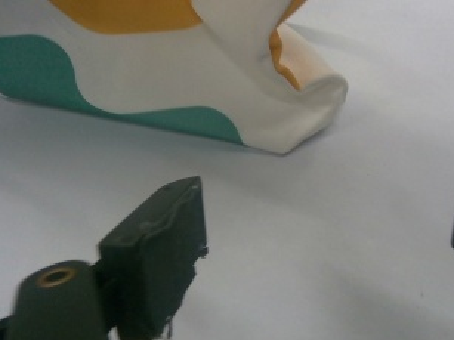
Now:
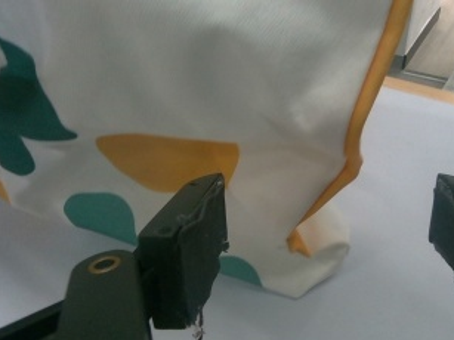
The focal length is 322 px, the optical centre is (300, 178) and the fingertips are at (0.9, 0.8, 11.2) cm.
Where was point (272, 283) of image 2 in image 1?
[253, 138]
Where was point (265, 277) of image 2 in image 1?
[244, 130]
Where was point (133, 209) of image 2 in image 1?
[73, 57]
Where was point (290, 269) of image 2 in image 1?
[274, 120]
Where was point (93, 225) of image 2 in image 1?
[19, 80]
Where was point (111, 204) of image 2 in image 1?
[41, 52]
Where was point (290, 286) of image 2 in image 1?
[275, 140]
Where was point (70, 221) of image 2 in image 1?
out of view
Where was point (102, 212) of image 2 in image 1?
[30, 62]
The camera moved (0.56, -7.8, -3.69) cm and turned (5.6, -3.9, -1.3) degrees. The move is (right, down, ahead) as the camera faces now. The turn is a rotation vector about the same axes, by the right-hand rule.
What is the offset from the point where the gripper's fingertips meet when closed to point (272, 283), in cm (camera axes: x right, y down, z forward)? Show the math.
In image 1: (253, 138)
Lens distortion: small
Corrected for the turn = (253, 138) rotated by (-5.6, 3.9, 1.3) degrees = (276, 169)
Disparity in y = 169 - 283 = -114 px
Pixels from centre = 169 - 178 = -9 px
Depth = (focal length * move down - pixels from centre * move ahead) / disparity = (322 * (-7.8) - (-9) * (-3.69)) / (-114) = (-2511.6 - 33.21) / (-114) = -2544.81 / (-114) = 22.3 cm
Right of the camera = (x - centre x) * depth / focal length = (272 - 300) * 22.3 / 322 = -1.9 cm
Down from the camera = (y - centre y) * depth / focal length = (283 - 178) * 22.3 / 322 = 7.3 cm
From the fingertips = (right, down, depth) - fingertips = (-1.9, 7.3, 22.3) - (0.9, 0.8, 11.2) = (-2.8, 6.5, 11.1) cm
If I closed now, would that point be between the fingertips? no
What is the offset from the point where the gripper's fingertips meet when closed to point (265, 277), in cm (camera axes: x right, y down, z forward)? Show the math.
In image 1: (244, 130)
Lens distortion: small
Corrected for the turn = (244, 130) rotated by (-5.6, 3.9, 1.3) degrees = (268, 161)
Disparity in y = 161 - 277 = -116 px
Pixels from centre = 161 - 178 = -17 px
Depth = (focal length * move down - pixels from centre * move ahead) / disparity = (322 * (-7.8) - (-17) * (-3.69)) / (-116) = (-2511.6 - 62.73) / (-116) = -2574.33 / (-116) = 22.2 cm
Right of the camera = (x - centre x) * depth / focal length = (265 - 300) * 22.2 / 322 = -2.4 cm
Down from the camera = (y - centre y) * depth / focal length = (277 - 178) * 22.2 / 322 = 6.8 cm
From the fingertips = (right, down, depth) - fingertips = (-2.4, 6.8, 22.2) - (0.9, 0.8, 11.2) = (-3.3, 6.0, 11.0) cm
If I closed now, would that point be between the fingertips? no
